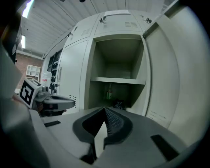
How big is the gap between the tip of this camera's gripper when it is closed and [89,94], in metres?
0.165

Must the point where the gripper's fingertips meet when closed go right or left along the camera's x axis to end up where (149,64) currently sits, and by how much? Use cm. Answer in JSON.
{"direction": "right", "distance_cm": 18.3}

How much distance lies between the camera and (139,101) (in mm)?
222

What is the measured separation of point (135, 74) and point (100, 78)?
0.261 meters

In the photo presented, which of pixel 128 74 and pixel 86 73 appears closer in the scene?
pixel 86 73

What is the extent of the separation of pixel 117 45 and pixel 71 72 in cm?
30.8

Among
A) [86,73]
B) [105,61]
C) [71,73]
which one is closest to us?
[86,73]

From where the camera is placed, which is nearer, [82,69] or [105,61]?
[82,69]

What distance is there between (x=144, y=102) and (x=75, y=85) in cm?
32.9

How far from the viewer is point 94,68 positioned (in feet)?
0.959

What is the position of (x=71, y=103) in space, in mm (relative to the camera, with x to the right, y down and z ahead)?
(-112, 70, 143)

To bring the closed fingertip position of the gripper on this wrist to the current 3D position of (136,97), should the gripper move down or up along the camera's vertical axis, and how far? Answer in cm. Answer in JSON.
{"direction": "down", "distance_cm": 3.3}

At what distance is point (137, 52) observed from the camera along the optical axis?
0.270 metres

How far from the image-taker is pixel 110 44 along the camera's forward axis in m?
0.242

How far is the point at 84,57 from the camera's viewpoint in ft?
0.692

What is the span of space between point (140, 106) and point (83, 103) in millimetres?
271

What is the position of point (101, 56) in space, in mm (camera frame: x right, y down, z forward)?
(-32, -213, 368)

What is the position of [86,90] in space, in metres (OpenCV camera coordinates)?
(-0.084, 0.032, 0.212)

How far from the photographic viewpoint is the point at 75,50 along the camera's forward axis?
9.34 inches

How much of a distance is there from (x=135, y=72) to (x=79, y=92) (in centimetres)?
37.8

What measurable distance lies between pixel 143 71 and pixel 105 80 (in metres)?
0.195

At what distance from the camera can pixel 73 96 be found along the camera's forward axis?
222mm

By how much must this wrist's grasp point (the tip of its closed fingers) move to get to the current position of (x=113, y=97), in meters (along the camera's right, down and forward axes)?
(0.104, 0.109, 0.444)

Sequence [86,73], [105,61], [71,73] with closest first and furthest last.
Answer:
[86,73], [71,73], [105,61]

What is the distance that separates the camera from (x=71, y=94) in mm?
227

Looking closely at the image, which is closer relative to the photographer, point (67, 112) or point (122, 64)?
point (67, 112)

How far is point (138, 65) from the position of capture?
0.280 metres
